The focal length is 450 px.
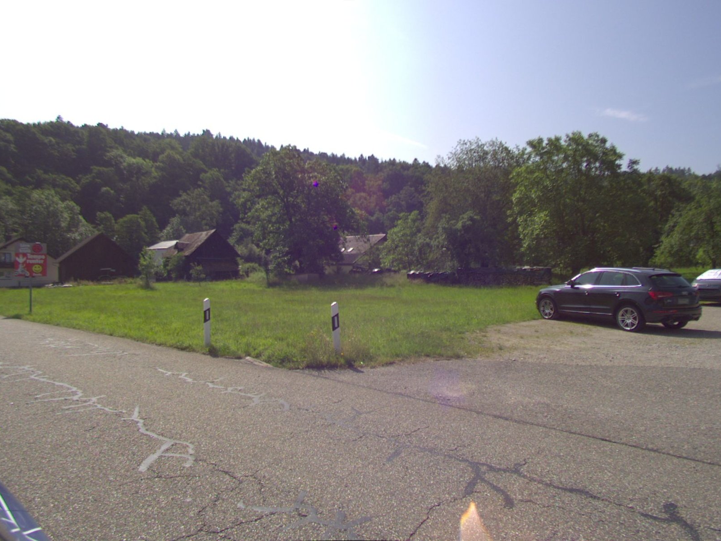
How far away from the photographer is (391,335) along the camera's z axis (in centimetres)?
989

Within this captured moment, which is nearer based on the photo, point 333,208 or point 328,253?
point 333,208

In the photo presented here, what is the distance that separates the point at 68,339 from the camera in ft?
36.2

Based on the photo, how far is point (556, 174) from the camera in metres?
36.2

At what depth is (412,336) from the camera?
9.84 m

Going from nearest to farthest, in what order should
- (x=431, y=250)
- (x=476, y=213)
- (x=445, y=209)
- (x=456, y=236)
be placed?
1. (x=456, y=236)
2. (x=431, y=250)
3. (x=476, y=213)
4. (x=445, y=209)

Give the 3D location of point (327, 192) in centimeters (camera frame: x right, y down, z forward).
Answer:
(-378, -870, 5143)

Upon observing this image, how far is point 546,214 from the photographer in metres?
35.8

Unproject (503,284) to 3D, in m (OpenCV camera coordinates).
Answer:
(11.75, 1.10, 37.32)

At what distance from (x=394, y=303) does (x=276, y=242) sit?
111 ft

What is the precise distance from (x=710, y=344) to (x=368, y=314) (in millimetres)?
10543

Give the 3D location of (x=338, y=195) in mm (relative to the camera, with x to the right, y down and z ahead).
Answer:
(-2464, -8145, 49997)

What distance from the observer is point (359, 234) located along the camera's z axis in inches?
2341

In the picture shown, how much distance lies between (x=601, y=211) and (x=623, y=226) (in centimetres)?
538

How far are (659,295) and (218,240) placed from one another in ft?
193

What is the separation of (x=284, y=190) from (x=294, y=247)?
9.15 m

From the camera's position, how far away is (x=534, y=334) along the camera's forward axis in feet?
37.2

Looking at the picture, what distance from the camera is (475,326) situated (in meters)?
12.7

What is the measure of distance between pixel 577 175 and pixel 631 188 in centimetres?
574

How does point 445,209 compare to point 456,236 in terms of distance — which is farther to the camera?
point 445,209

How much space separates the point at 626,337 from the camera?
1096 cm

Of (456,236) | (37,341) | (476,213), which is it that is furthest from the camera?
(476,213)

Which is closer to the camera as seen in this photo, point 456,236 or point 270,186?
point 456,236
